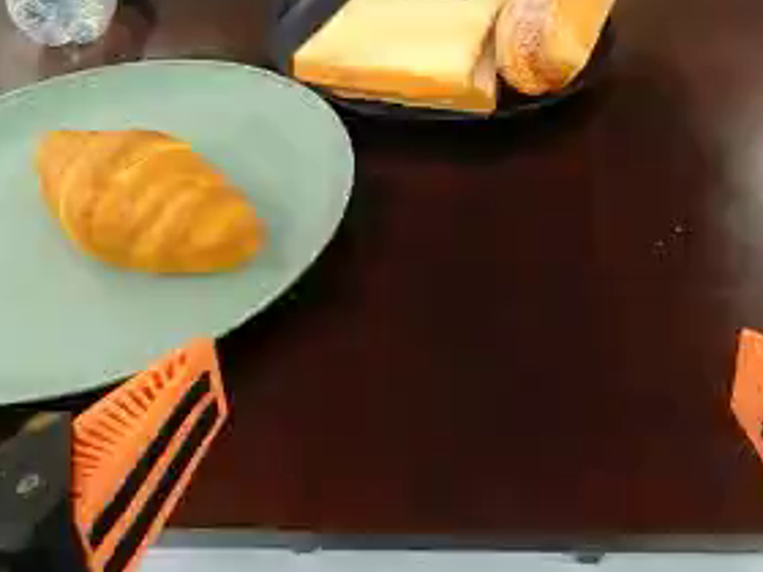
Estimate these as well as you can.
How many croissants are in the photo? One croissant
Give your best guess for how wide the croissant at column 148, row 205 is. Around 7 cm
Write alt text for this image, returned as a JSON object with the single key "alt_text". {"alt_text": "Orange gripper fingers over a dark table with a croissant on a light green plate and a black dish of bread-like items."}
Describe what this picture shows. A croissant sits on a pale green plate on a dark brown table, with more bread-like items in a black dish behind it and orange gripper fingers at the edges of the view.
